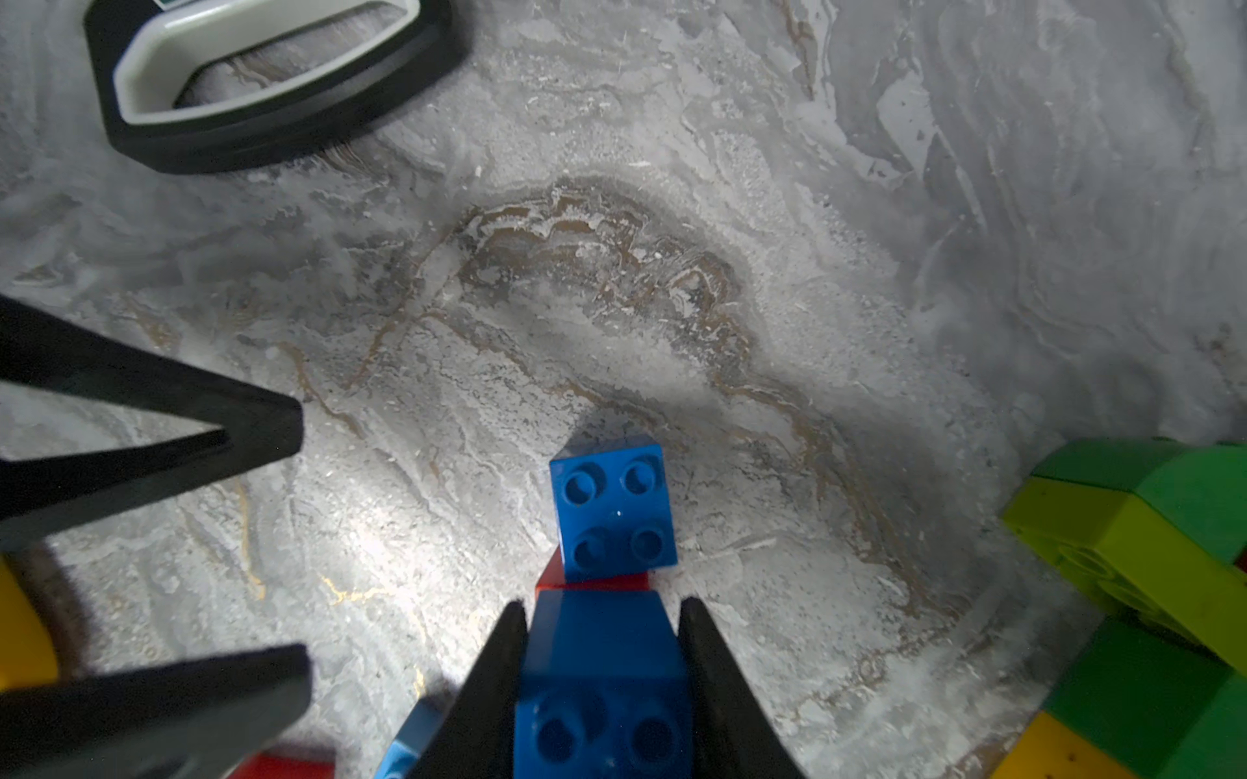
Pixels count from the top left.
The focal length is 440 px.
Give your best guess for how wide the dark blue square brick at x=612, y=504 is.
a: 1.4 cm
b: 5.2 cm
c: 2.7 cm
Answer: c
So how far away from us is the dark blue square brick at x=612, y=504 in this picture?
a: 2.8 cm
b: 5.4 cm
c: 20.3 cm
d: 10.5 cm
Answer: d
